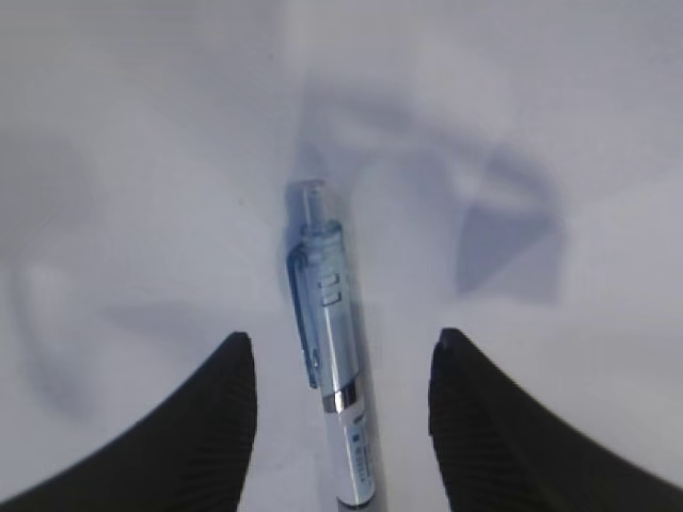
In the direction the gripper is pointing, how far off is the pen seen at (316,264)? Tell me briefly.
Around 1.5 centimeters forward.
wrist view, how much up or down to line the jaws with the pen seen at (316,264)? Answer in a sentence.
Move 1.4 centimeters up.
